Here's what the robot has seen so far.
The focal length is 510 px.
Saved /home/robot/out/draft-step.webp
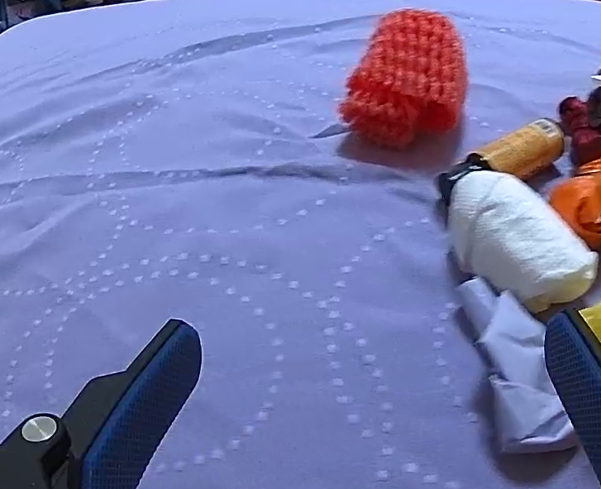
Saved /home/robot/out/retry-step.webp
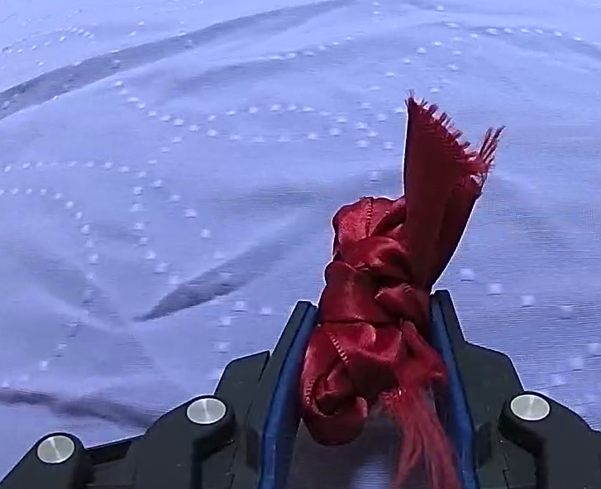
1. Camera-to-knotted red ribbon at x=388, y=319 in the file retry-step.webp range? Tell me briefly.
0.108 m or so.
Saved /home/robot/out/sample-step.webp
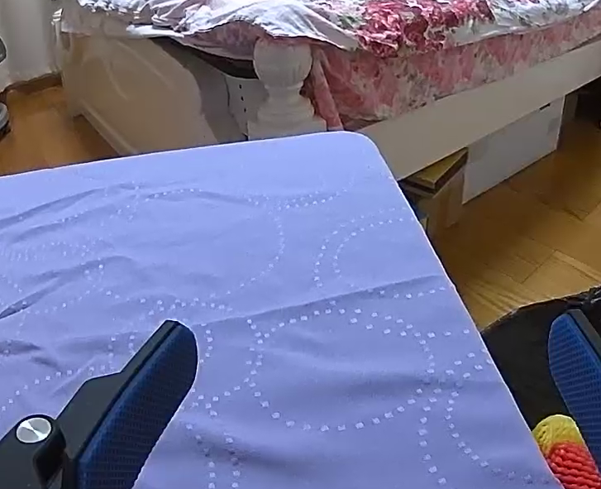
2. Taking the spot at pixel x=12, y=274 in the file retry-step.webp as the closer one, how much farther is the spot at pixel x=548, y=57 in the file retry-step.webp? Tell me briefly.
0.032 m behind.
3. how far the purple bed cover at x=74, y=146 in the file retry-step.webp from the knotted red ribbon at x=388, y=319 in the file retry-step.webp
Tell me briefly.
Somewhere around 0.153 m.
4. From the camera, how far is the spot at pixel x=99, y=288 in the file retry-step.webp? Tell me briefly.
Looks like 0.154 m.
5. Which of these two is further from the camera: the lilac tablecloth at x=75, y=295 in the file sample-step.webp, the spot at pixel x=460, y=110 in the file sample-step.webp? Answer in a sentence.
The spot at pixel x=460, y=110 in the file sample-step.webp lies farther out.
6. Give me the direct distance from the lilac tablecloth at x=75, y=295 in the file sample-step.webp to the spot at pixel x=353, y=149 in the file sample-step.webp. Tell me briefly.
Looks like 0.293 m.
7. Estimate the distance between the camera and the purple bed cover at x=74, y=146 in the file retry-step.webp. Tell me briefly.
Somewhere near 0.194 m.
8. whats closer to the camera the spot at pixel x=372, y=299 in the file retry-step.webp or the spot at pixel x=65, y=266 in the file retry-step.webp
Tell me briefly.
That's the spot at pixel x=372, y=299 in the file retry-step.webp.
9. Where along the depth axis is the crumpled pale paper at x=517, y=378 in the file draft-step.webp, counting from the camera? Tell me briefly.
Maybe 0.146 m.
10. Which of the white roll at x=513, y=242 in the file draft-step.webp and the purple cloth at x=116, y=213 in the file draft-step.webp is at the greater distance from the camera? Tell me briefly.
Looks like the purple cloth.
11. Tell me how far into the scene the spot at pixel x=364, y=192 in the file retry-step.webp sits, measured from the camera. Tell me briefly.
It's about 0.163 m away.
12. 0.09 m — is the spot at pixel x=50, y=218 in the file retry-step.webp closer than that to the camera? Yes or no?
No.
